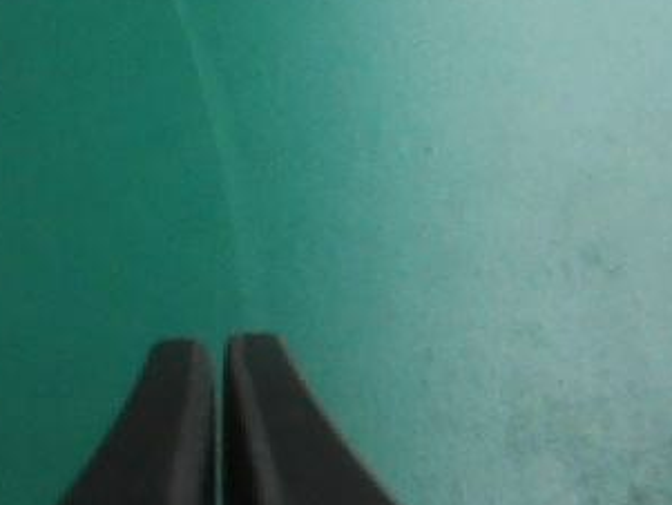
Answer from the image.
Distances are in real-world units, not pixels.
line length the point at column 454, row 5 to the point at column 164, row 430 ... 381 millimetres
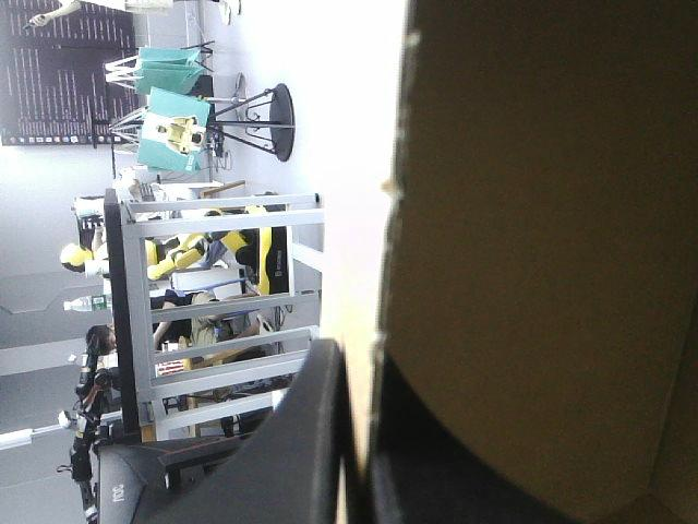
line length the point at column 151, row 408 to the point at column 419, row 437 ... 2195 millimetres
